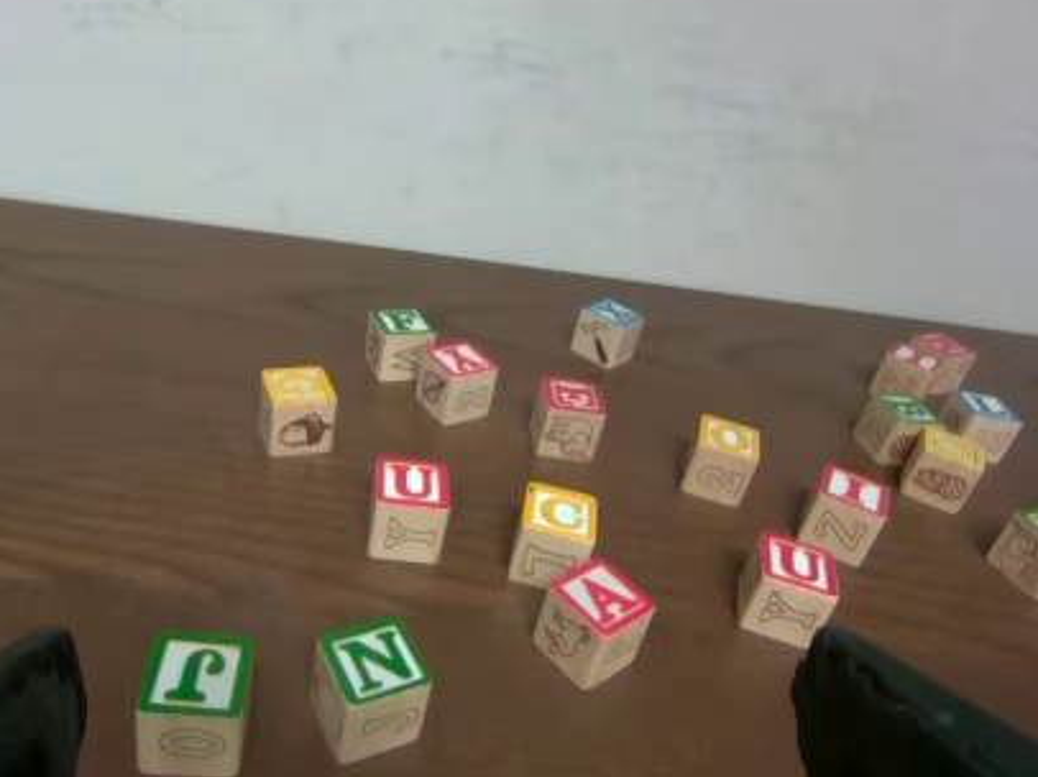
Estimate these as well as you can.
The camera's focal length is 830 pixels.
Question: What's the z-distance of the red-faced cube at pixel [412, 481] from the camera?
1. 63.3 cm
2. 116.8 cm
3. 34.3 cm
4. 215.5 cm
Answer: 3

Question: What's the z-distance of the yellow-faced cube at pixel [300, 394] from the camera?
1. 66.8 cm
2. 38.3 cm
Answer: 2

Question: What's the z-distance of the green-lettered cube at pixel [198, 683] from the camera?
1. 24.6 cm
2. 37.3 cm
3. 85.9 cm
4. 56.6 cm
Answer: 1

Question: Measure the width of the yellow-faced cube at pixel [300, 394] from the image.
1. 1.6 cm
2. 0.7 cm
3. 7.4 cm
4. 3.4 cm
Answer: 4

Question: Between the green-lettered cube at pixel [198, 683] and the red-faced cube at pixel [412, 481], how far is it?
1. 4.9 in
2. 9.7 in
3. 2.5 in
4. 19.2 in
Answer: 1

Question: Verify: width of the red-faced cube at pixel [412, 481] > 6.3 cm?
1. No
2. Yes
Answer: 1

